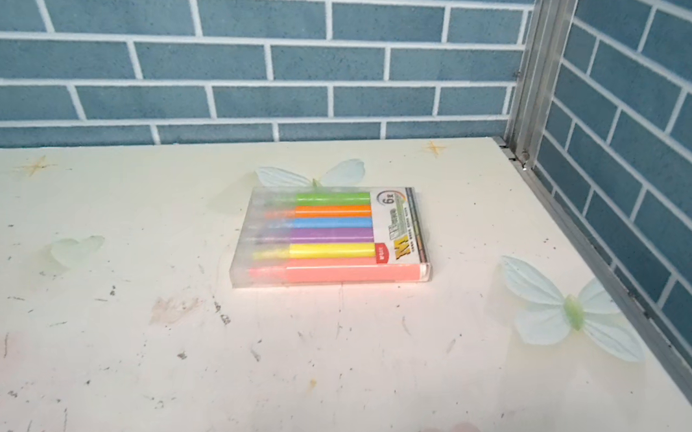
<question>Say which is nearer to the lens: point <210, 74> or point <657, 38>.</question>
<answer>point <657, 38></answer>
<question>Say which is nearer to the lens: point <45, 11> or point <263, 364>.</question>
<answer>point <263, 364></answer>
<question>Say which is nearer to the lens: point <84, 140> or point <161, 311>.</question>
<answer>point <161, 311></answer>
<question>Distance of point <210, 74> relative to point <263, 364>? In millimetres, please. Just the number.</question>
<answer>317</answer>
